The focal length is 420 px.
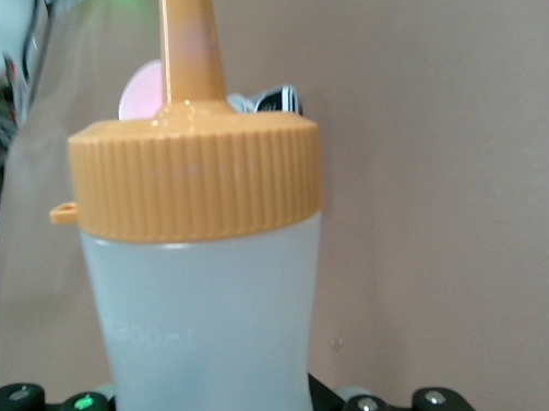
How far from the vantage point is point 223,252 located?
7.2 centimetres

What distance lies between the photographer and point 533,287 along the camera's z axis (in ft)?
1.009

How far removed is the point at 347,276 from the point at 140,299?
1.073 ft

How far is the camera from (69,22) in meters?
0.819

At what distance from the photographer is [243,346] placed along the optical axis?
80 mm

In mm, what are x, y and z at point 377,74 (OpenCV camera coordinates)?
(102, -130, 422)

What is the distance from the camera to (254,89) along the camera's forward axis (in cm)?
50.6

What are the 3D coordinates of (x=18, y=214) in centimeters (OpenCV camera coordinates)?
(-45.7, 1.6, 74.1)

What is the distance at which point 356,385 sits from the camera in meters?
0.356

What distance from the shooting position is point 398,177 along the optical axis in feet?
1.258

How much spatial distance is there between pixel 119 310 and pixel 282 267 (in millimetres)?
32

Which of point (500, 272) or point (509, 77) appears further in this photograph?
point (509, 77)

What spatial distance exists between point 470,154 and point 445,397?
0.292 meters

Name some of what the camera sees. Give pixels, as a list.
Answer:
- cup [143,91]

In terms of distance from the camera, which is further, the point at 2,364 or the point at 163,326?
the point at 2,364

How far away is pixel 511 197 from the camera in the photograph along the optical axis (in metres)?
0.330

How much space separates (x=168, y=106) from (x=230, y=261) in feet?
0.105
